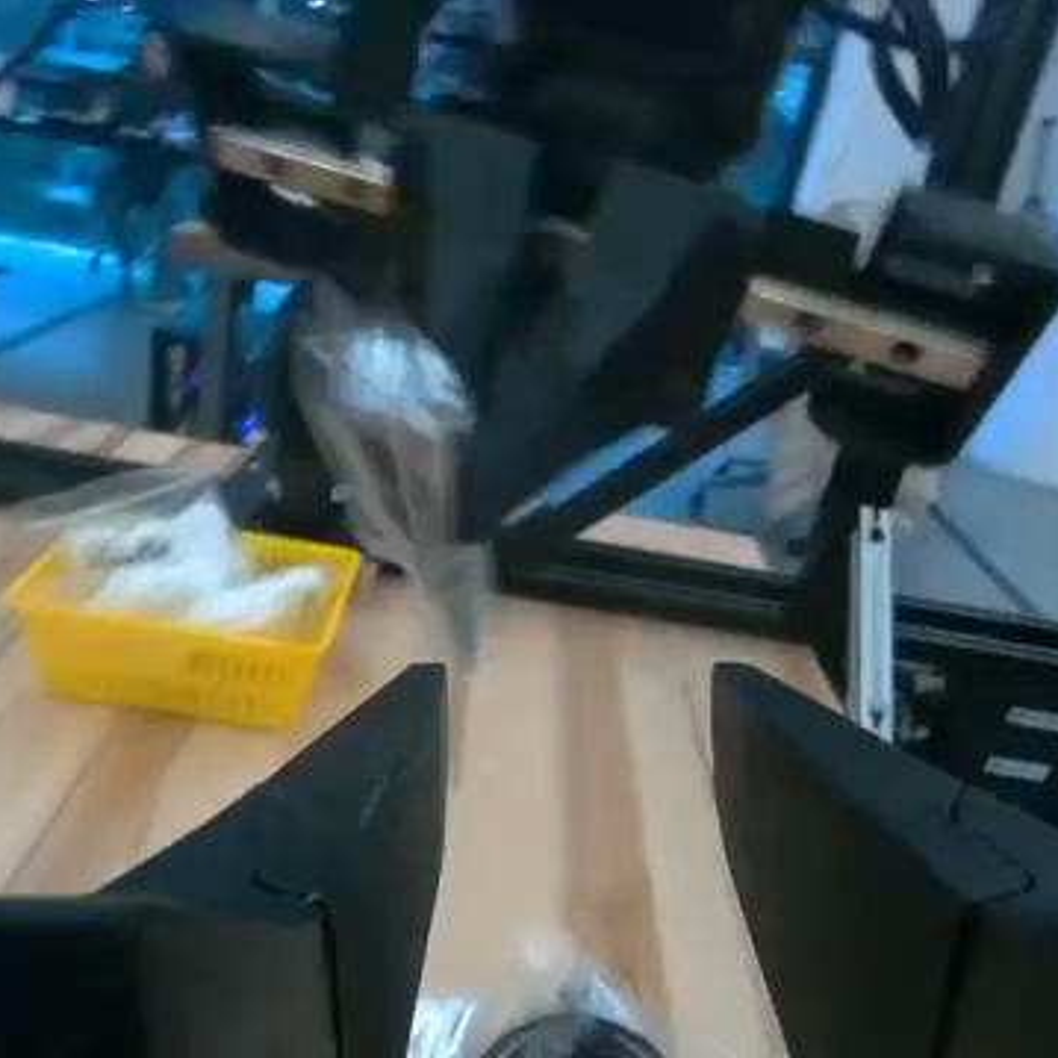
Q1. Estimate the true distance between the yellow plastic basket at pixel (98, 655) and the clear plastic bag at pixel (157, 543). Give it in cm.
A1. Close to 6.1 cm.

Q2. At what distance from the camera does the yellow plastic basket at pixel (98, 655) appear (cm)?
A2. The camera is 45.2 cm from the yellow plastic basket at pixel (98, 655).

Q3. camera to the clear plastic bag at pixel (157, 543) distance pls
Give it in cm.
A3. The camera is 47.3 cm from the clear plastic bag at pixel (157, 543).

